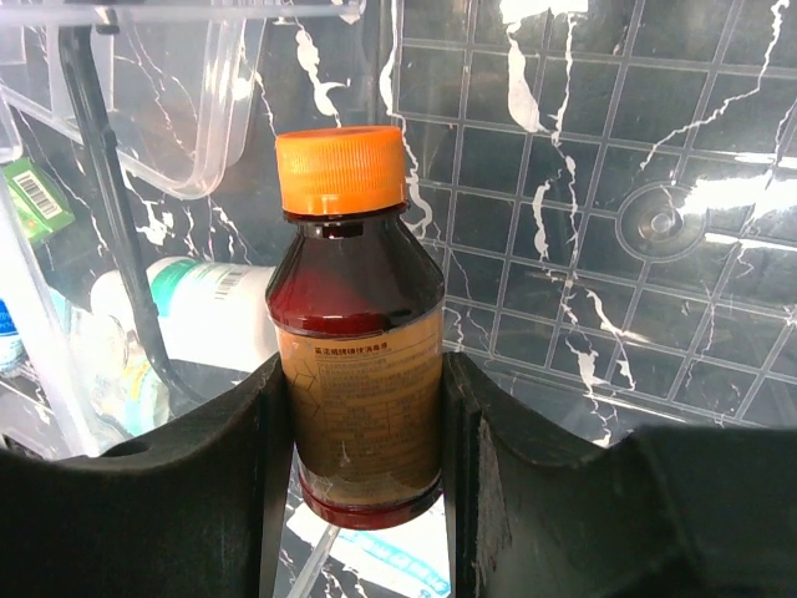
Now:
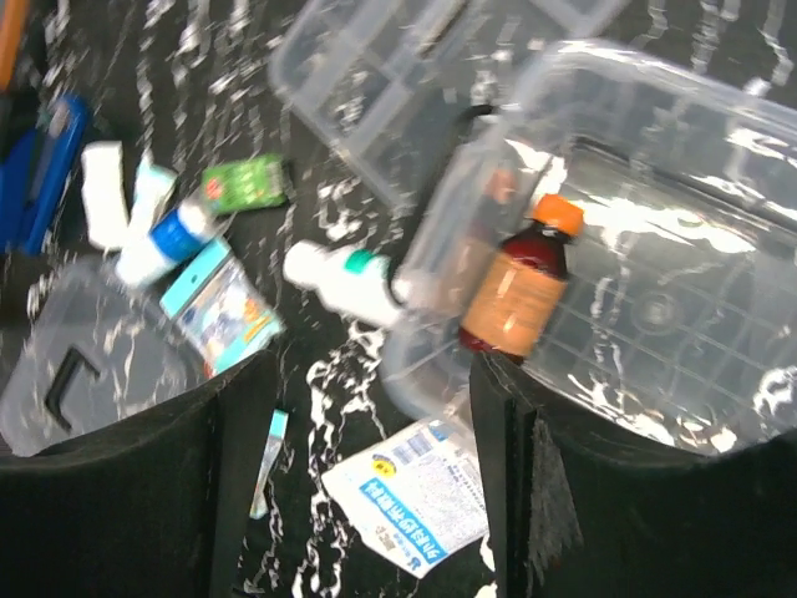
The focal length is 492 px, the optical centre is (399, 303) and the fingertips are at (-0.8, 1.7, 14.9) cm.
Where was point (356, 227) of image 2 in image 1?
[171, 220]
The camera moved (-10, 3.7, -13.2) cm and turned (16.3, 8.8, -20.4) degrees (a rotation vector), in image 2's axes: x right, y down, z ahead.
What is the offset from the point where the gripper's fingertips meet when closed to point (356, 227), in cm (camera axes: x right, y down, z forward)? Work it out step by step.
In image 1: (171, 220)
Lens distortion: small
Without the rotation = (171, 220) rotated by (-16.3, -8.8, 20.4) degrees = (104, 265)
Shift in x = 104 − 356 = -252 px
Pixels from centre = 104 − 399 = -295 px
Depth = (focal length × move right − pixels from centre × move ahead) ÷ shift = (492 × (-10) − (-295) × (-13.2)) ÷ (-252) = (-4920 − 3894) ÷ (-252) = -8814 ÷ (-252) = 35.0 cm
Right of the camera = (x − centre x) × depth ÷ focal length = (356 − 399) × 35.0 ÷ 492 = -3.1 cm
Down from the camera = (y − centre y) × depth ÷ focal length = (227 − 303) × 35.0 ÷ 492 = -5.4 cm
From the fingertips = (right, down, depth) − fingertips = (-3.1, -5.4, 35.0) − (-0.8, 1.7, 14.9) = (-2.3, -7.1, 20.1) cm
Between the fingers? no
